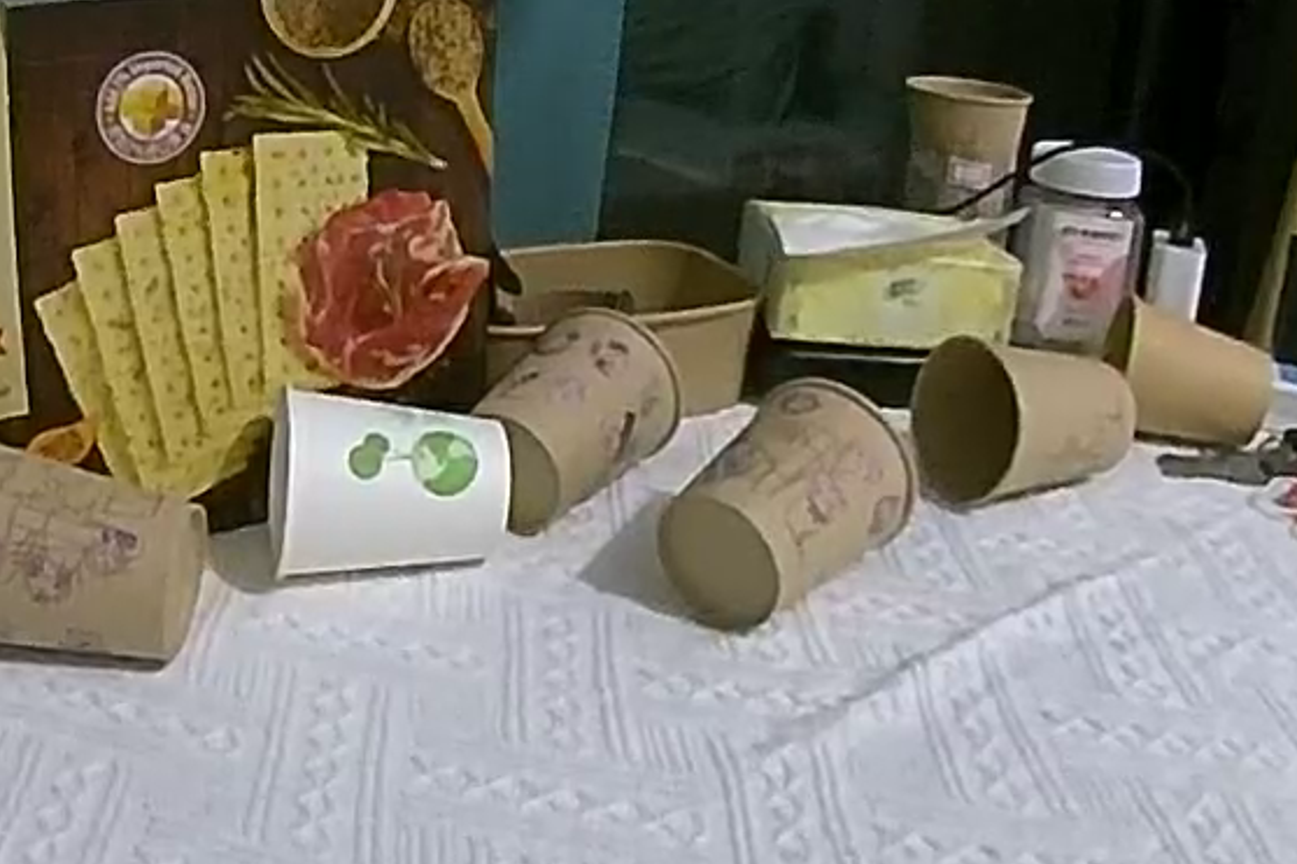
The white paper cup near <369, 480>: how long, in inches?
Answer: About 3 inches, I think.
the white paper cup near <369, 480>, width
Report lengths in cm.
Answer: About 6 centimetres.
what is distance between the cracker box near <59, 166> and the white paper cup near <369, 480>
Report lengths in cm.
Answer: approx 16 centimetres
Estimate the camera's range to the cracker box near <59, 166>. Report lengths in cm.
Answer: 47 centimetres or so.
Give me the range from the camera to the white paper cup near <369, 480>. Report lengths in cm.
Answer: Looks like 51 centimetres.
